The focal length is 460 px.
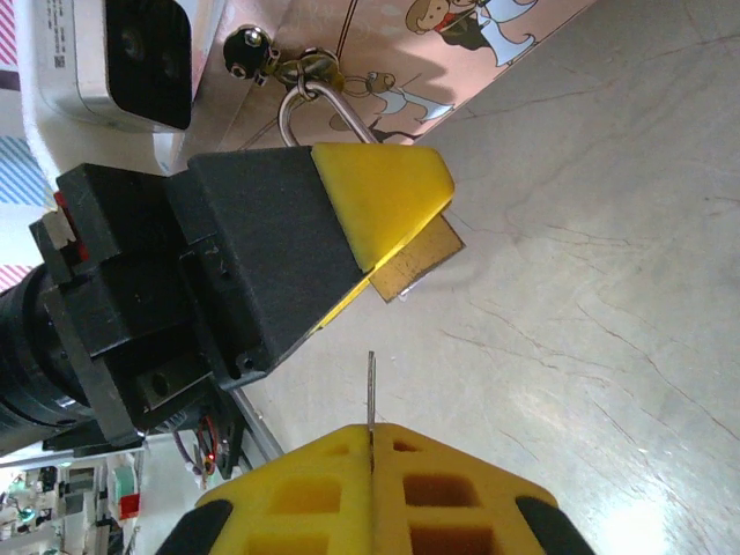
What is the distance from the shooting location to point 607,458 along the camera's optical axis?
0.149 m

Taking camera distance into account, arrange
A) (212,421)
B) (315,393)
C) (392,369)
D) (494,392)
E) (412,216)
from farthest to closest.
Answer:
1. (212,421)
2. (315,393)
3. (392,369)
4. (494,392)
5. (412,216)

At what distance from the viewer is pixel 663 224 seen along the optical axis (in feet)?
0.454

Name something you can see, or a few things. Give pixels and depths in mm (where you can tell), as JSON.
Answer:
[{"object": "padlock", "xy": [422, 257], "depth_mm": 132}, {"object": "key", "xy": [371, 387]}, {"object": "pink tin", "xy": [380, 46]}]

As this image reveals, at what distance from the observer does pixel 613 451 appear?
0.486 feet

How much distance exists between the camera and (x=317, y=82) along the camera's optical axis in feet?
0.458

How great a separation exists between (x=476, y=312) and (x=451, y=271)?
0.95 inches

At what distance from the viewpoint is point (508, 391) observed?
183 millimetres

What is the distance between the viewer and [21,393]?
0.141 meters

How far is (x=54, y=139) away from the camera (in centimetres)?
12.6

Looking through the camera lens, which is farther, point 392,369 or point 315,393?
point 315,393

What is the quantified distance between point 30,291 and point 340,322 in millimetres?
172

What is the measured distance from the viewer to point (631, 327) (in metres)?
0.145

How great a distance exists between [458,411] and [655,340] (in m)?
0.090

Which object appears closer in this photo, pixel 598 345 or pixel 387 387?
pixel 598 345

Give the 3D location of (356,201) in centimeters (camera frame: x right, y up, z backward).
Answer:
(-0.2, 1.9, -11.0)

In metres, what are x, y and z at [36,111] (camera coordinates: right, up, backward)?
(-0.090, 0.046, -0.123)

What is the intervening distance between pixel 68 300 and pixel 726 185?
0.572ft
